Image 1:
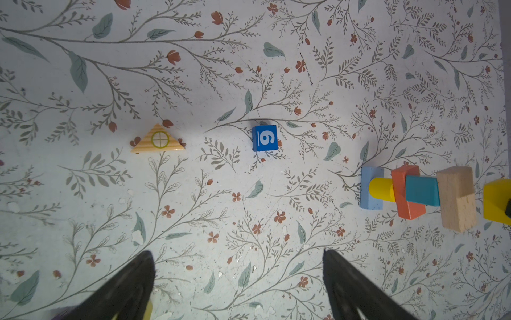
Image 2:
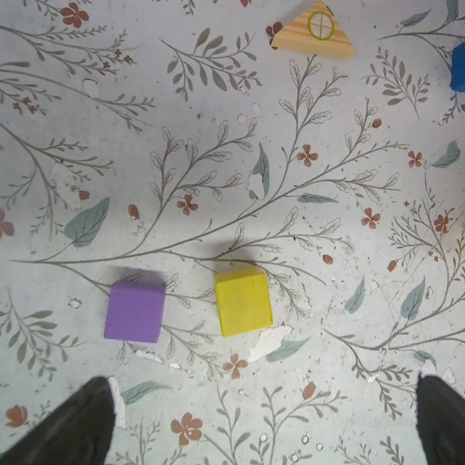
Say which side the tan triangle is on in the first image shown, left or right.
Left.
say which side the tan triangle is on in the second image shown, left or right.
Right.
